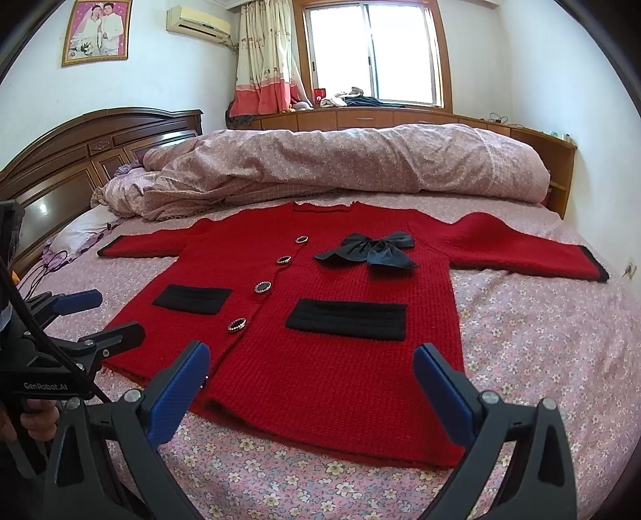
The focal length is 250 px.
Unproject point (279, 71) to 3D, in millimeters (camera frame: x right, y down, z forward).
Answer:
(-301, -2043, 1827)

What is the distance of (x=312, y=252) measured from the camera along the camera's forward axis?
37.5 centimetres

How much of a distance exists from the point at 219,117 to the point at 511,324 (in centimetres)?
275.8

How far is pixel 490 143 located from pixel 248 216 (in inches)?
30.53

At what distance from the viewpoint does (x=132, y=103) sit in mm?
1062

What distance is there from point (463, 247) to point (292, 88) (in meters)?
2.608

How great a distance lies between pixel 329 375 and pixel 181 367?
137mm

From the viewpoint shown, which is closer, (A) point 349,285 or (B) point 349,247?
(A) point 349,285

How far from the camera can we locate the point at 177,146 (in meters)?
0.928

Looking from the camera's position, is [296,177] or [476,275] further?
[296,177]

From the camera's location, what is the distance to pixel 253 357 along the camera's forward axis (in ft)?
0.704

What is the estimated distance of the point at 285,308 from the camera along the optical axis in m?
0.269

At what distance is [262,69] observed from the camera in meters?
1.873

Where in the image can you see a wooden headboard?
(80, 159)

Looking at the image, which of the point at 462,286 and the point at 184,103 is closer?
the point at 462,286

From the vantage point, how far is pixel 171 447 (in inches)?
5.62

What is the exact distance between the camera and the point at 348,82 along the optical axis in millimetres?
2090

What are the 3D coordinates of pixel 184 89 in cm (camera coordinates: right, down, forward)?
(-109.7, -162.1, 148.4)
